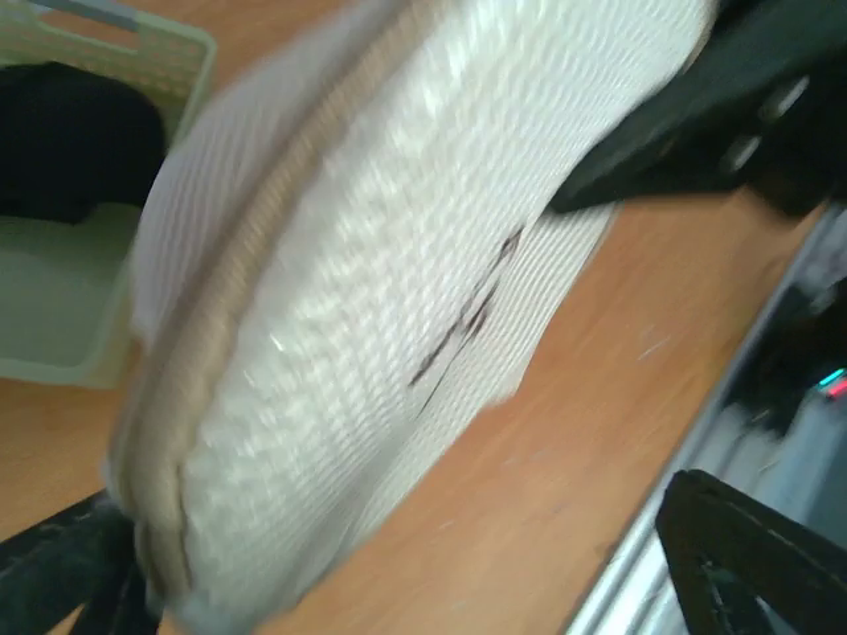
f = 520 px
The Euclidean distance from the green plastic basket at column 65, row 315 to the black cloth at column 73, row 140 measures 13 cm.
